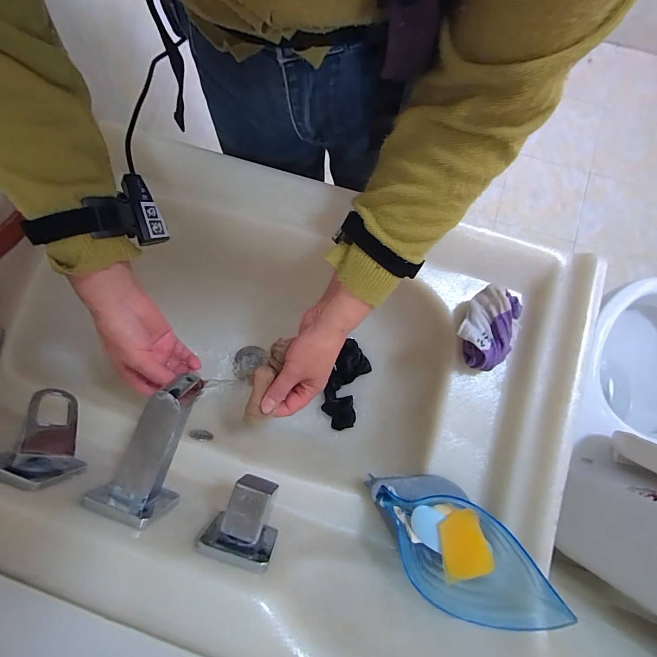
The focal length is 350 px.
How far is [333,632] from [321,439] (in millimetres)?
247

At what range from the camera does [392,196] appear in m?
0.285

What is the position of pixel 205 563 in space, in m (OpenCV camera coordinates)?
(-0.098, 0.187, 0.275)

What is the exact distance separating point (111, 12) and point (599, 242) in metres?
1.562

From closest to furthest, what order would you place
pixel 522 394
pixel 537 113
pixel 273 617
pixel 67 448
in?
pixel 537 113 → pixel 273 617 → pixel 67 448 → pixel 522 394

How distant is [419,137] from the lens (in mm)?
263

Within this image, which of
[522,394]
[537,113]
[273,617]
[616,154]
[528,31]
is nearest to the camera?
[528,31]

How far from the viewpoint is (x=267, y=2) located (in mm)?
214

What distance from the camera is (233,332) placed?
21.40 inches

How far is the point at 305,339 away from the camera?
353 mm

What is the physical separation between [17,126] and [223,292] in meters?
0.298

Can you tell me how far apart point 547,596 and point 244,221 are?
1.794ft

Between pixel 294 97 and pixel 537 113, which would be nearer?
pixel 537 113

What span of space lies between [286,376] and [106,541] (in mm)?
201

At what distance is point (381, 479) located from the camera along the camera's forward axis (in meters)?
0.382

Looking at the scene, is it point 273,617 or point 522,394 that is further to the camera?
point 522,394

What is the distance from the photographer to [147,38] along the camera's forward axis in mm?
618

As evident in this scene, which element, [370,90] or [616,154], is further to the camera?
[616,154]

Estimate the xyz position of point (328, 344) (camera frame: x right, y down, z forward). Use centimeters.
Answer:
(0.0, 1.6, 35.4)

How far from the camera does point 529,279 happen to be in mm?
422

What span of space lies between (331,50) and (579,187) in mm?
1469

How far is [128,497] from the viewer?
302mm

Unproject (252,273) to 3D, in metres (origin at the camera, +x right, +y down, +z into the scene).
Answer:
(-0.118, -0.085, 0.538)
